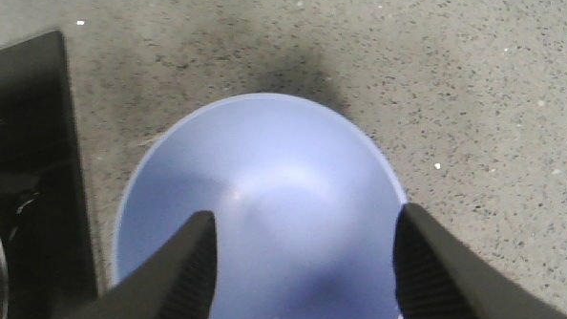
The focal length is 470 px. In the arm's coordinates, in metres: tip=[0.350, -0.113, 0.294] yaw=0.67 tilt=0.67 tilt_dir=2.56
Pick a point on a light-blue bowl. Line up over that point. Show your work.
Light-blue bowl: at (259, 221)
Where the gripper would land: (374, 240)
Error right in the picture: about -0.074 m
Error up in the picture: about 0.014 m
Picture right, in the arm's axes = (cos(yaw), sin(yaw)) = (cos(0.67), sin(0.67)) = (0.784, 0.621)
Picture up, in the arm's axes = (-sin(yaw), cos(yaw)) = (-0.621, 0.784)
Move = error right * picture right + error up * picture up = -0.074 * (0.784, 0.621) + 0.014 * (-0.621, 0.784) = (-0.067, -0.035) m
Target = tip + move = (0.350, -0.113) + (-0.067, -0.035) = (0.283, -0.148) m
Length of the move = sqrt((-0.067)^2 + (-0.035)^2) = 0.076 m
Already lined up (within 0.02 m)? 0.076 >= 0.02, so no
